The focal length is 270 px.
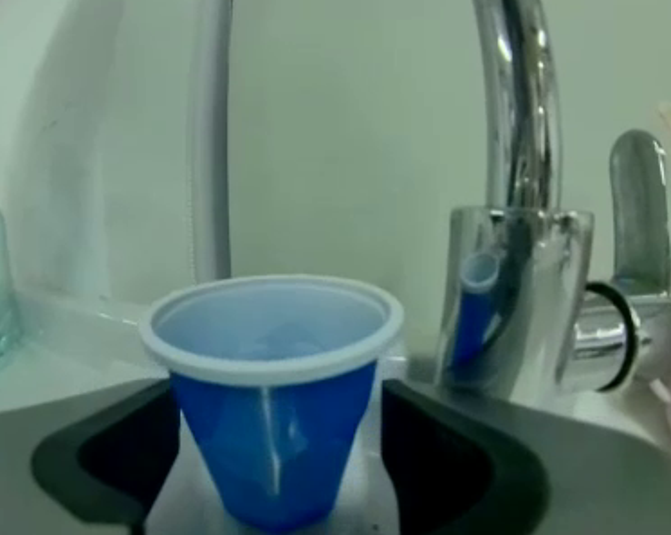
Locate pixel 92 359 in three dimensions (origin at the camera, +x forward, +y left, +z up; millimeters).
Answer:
(154, 183, -77)

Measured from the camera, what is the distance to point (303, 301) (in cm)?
9.0

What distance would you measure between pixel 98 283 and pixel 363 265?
0.253 m

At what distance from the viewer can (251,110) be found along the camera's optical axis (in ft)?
0.878

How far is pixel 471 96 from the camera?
23.6cm

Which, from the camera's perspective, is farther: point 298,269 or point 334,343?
point 298,269

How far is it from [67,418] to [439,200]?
0.289 meters

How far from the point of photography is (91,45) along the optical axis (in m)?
0.147

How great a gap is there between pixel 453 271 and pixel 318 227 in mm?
200

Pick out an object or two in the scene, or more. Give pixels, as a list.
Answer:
- cup (271, 393)
- faucet (502, 58)

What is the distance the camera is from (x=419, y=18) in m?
0.228

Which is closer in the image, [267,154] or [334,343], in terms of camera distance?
[334,343]

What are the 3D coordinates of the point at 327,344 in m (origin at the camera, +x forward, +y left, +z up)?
(0.088, 0.002, -0.025)

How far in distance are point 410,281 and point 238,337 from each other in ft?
0.708

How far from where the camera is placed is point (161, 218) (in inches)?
8.97

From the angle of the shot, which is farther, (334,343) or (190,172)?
(190,172)

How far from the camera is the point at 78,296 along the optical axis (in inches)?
7.16

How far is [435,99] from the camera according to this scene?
0.795 feet
